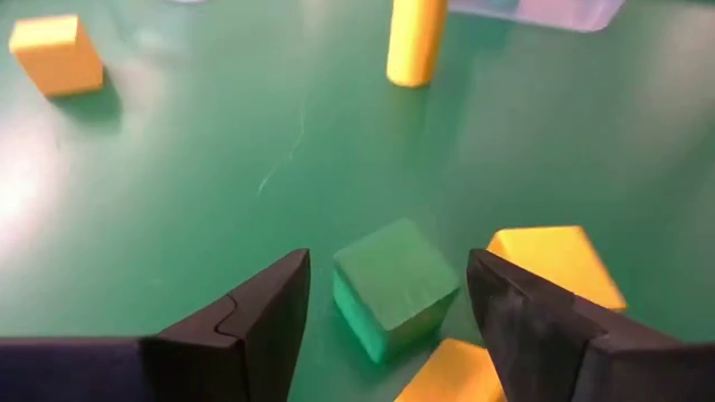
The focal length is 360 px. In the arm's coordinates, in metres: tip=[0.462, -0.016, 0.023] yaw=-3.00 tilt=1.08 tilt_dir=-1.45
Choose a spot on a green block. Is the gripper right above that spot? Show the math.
Green block: at (396, 285)
Going straight down, the gripper lands at: (393, 267)
Error right in the picture ≈ 0.000 m
Error up in the picture ≈ -0.006 m
Picture right, in the arm's axes = (cos(yaw), sin(yaw)) = (cos(-3.00), sin(-3.00)) = (-0.990, -0.141)
Picture up, in the arm's axes = (-sin(yaw), cos(yaw)) = (0.141, -0.990)
Move = error right × picture right + error up × picture up = 0.000 × (-0.990, -0.141) + (-0.006) × (0.141, -0.990) = (-0.001, 0.006) m
Goal = tip + move = (0.462, -0.016) + (-0.001, 0.006) = (0.461, -0.010) m
Length of the move = √((-0.001)² + 0.006²) = 0.006 m
Lined up (within 0.02 m)? 0.006 < 0.02, so yes
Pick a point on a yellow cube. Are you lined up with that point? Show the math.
Yellow cube: at (455, 379)
Going straight down, the gripper lands at: (393, 267)
Error right in the picture ≈ 0.020 m
Error up in the picture ≈ -0.026 m
Picture right, in the arm's axes = (cos(yaw), sin(yaw)) = (cos(-3.00), sin(-3.00)) = (-0.990, -0.141)
Picture up, in the arm's axes = (-sin(yaw), cos(yaw)) = (0.141, -0.990)
Move = error right × picture right + error up × picture up = 0.020 × (-0.990, -0.141) + (-0.026) × (0.141, -0.990) = (-0.023, 0.023) m
Goal = tip + move = (0.462, -0.016) + (-0.023, 0.023) = (0.439, 0.007) m
Length of the move = √((-0.023)² + 0.023²) = 0.033 m
Lined up (within 0.02 m)? 0.033 ≥ 0.02, so no
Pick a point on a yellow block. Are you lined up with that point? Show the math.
Yellow block: at (53, 50)
Going straight down, the gripper lands at: (393, 267)
Error right in the picture ≈ -0.178 m
Error up in the picture ≈ 0.133 m
Picture right, in the arm's axes = (cos(yaw), sin(yaw)) = (cos(-3.00), sin(-3.00)) = (-0.990, -0.141)
Picture up, in the arm's axes = (-sin(yaw), cos(yaw)) = (0.141, -0.990)
Move = error right × picture right + error up × picture up = -0.178 × (-0.990, -0.141) + 0.133 × (0.141, -0.990) = (0.195, -0.107) m
Goal = tip + move = (0.462, -0.016) + (0.195, -0.107) = (0.657, -0.123) m
Length of the move = √(0.195² + (-0.107)²) = 0.222 m
Lined up (within 0.02 m)? 0.222 ≥ 0.02, so no
